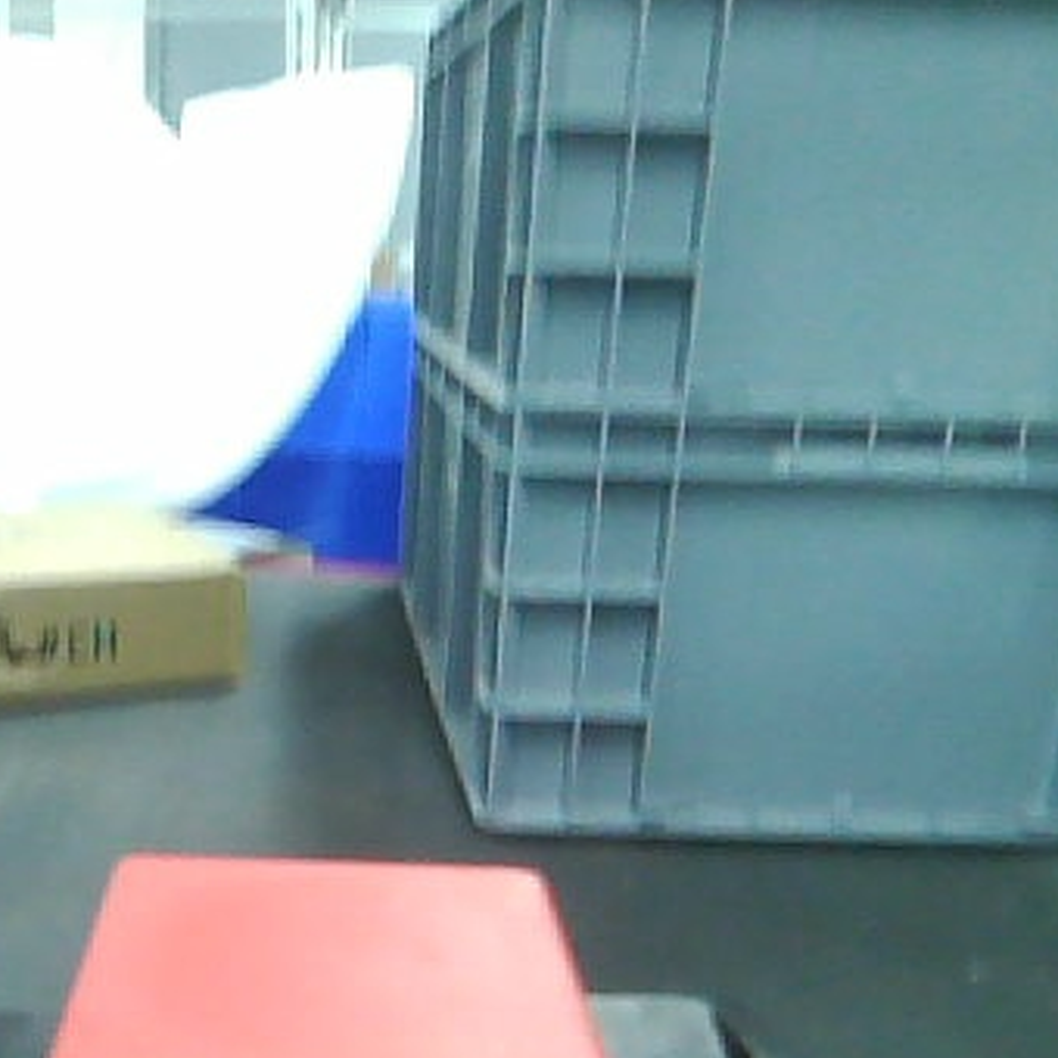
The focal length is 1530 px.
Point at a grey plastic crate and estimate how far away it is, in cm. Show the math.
Pixel: (944, 630)
Edges: (813, 835), (851, 423)
Size in pixels = sqrt((851 - 813)**2 + (835 - 423)**2) = 414 px
True size ~ 21.6 cm
Distance from the camera = focal length * true size / size in pixels = 1530 * 21.6 / 414 = 79.8 cm
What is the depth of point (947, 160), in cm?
71.6
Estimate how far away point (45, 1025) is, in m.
0.10
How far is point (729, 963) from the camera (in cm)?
69.9
